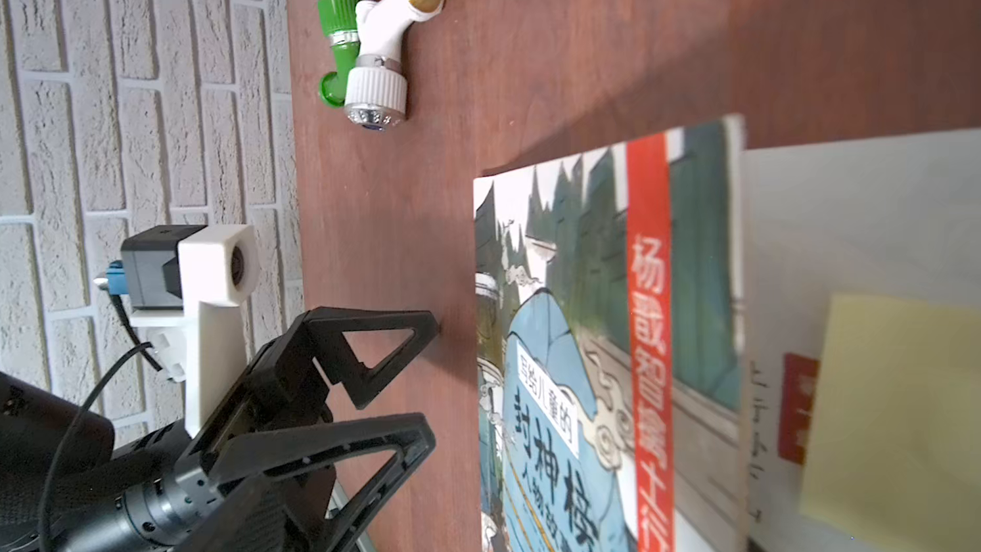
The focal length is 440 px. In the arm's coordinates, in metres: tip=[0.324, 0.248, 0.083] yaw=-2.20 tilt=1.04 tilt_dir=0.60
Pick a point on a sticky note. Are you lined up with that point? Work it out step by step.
Sticky note: at (960, 463)
Where the gripper would land, going straight down: (581, 453)
Error right in the picture ≈ 0.055 m
Error up in the picture ≈ 0.014 m, ignoring height (the point only appears below the landing spot because of the viewpoint)
Picture right, in the arm's axes = (cos(yaw), sin(yaw)) = (cos(-2.20), sin(-2.20)) = (-0.589, -0.808)
Picture up, in the arm's axes = (-sin(yaw), cos(yaw)) = (0.808, -0.589)
Move = error right × picture right + error up × picture up = 0.055 × (-0.589, -0.808) + 0.014 × (0.808, -0.589) = (-0.021, -0.053) m
Goal = tip + move = (0.324, 0.248) + (-0.021, -0.053) = (0.303, 0.195) m
Length of the move = √((-0.021)² + (-0.053)²) = 0.057 m
Lined up (within 0.02 m)? 0.057 ≥ 0.02, so no
